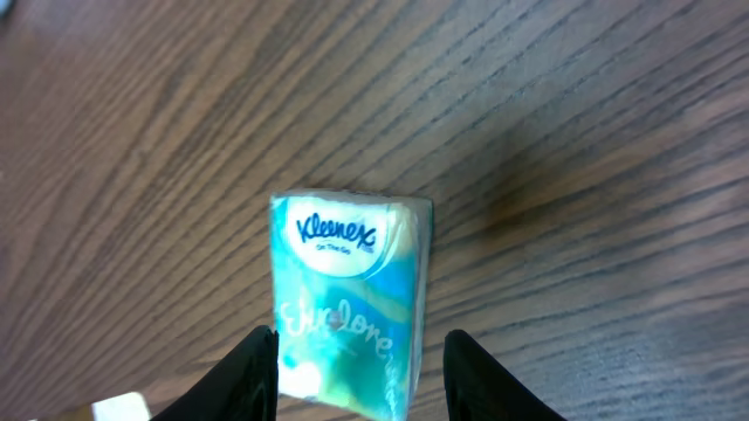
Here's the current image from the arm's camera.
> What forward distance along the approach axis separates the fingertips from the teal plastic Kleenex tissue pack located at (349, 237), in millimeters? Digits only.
30
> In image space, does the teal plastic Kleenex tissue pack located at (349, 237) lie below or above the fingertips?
above
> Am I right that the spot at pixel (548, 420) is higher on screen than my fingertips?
no
